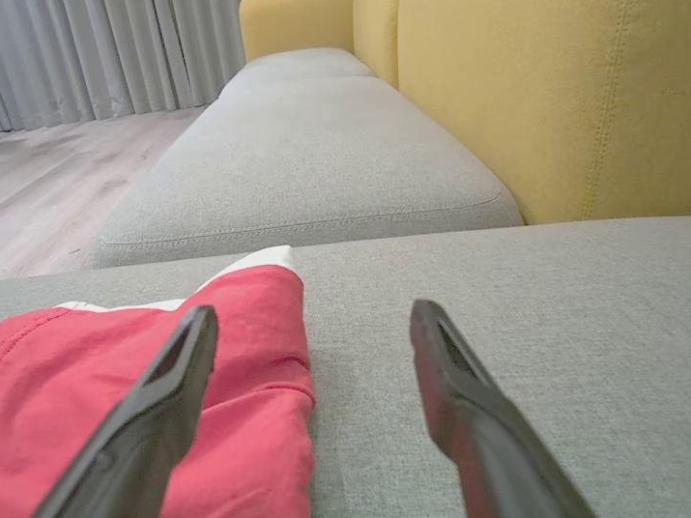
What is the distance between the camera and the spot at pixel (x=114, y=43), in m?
around 3.281 m
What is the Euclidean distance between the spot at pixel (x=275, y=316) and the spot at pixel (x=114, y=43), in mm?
around 3781 mm
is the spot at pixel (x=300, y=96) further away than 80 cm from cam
yes
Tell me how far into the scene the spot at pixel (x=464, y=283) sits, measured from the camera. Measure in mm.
around 326 mm
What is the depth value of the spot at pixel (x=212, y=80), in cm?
around 345.9 cm
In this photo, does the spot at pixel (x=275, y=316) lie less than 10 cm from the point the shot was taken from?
no
